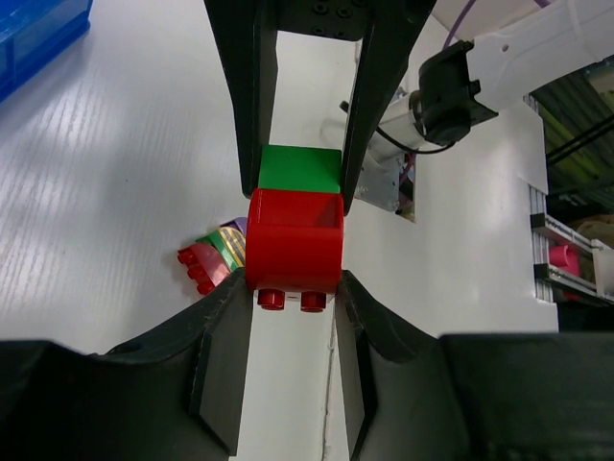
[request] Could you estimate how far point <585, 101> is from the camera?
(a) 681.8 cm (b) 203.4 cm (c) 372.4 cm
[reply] (c)
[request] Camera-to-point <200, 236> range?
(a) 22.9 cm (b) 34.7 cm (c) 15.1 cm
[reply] (b)
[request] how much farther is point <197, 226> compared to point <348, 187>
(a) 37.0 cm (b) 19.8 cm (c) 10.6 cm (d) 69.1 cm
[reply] (b)
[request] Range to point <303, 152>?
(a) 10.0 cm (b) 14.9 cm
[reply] (b)
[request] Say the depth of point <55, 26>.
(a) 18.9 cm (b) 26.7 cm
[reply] (b)
